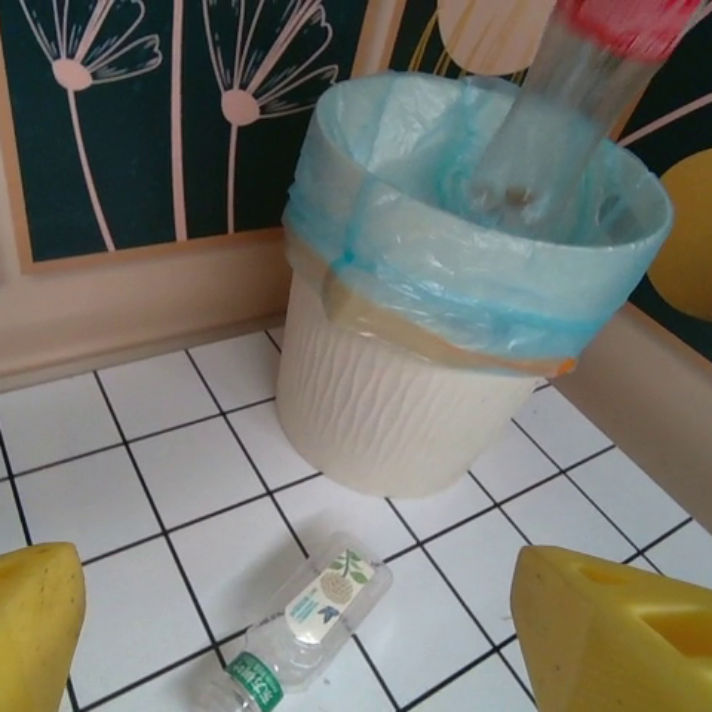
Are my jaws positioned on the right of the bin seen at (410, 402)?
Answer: nope
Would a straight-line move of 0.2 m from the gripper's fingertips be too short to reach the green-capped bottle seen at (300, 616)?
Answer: yep
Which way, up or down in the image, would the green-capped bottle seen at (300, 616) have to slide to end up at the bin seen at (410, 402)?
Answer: up
